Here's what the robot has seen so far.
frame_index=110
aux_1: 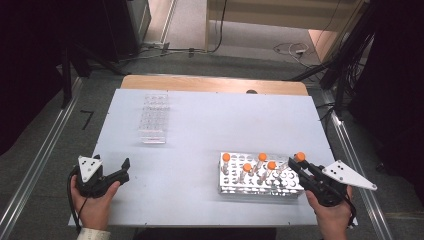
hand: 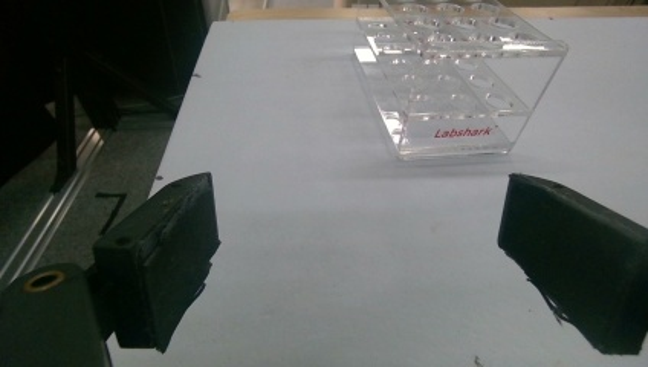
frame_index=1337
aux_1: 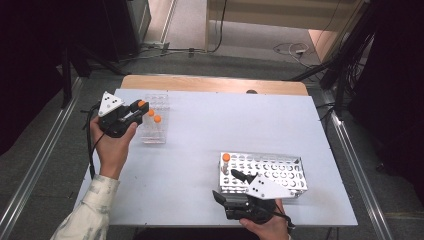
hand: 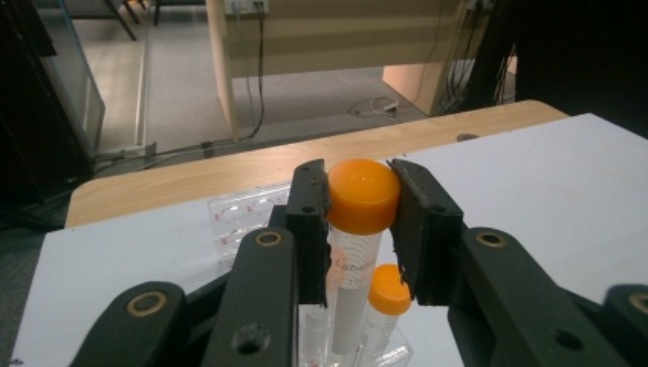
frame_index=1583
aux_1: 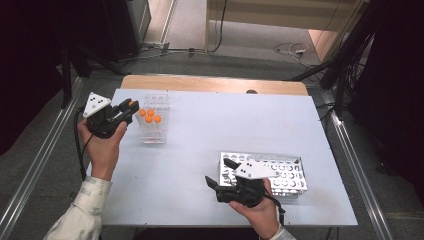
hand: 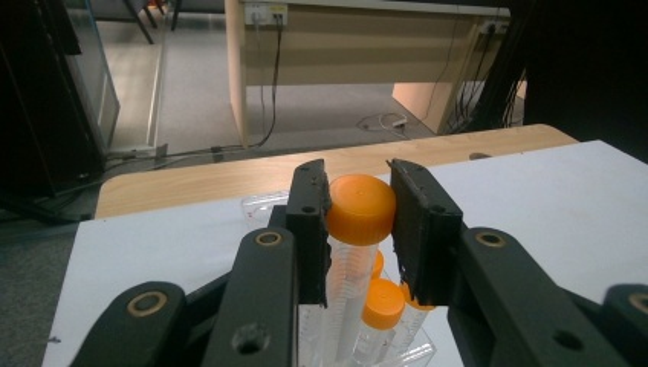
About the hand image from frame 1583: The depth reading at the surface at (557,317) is 5.1 cm.
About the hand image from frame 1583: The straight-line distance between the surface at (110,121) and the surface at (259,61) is 79.8 cm.
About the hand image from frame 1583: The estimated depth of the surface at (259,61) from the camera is 143.3 cm.
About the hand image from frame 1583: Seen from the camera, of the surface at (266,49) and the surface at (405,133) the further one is the surface at (405,133).
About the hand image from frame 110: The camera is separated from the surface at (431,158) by 21.5 cm.
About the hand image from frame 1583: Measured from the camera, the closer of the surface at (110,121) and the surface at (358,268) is the surface at (358,268).
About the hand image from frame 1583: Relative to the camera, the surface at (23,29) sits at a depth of 95.6 cm.
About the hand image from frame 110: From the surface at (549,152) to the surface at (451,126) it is 8.0 cm.
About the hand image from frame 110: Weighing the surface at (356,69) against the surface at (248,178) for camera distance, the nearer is the surface at (248,178).
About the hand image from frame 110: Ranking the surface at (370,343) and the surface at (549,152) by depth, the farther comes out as the surface at (549,152).
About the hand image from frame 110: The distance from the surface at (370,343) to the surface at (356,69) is 23.4 cm.
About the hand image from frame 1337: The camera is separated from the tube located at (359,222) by 9.5 cm.
